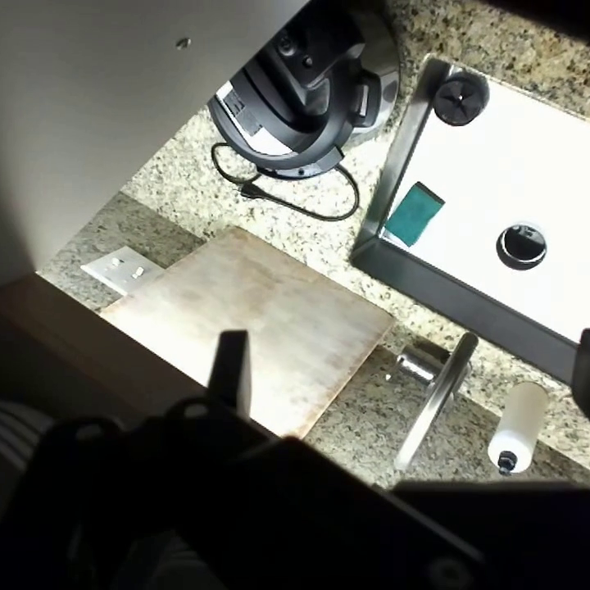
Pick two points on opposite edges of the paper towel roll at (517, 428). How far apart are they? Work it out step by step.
Physical size ~ 6.1 cm
Endpoints: (499, 423), (537, 434)
Size in the image = sqrt((537 - 499)**2 + (434 - 423)**2) = 40 px
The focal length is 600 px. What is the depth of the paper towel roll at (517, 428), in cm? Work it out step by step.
Distance = focal length * physical size / size in the image = 600 * 6.1 / 40 = 91.5 cm
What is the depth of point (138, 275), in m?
1.125
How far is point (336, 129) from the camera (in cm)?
80.2
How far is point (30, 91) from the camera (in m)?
0.277
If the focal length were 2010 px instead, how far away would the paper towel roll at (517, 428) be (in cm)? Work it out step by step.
Distance = focal length * physical size / size in the image = 2010 * 6.1 / 40 = 306.5 cm
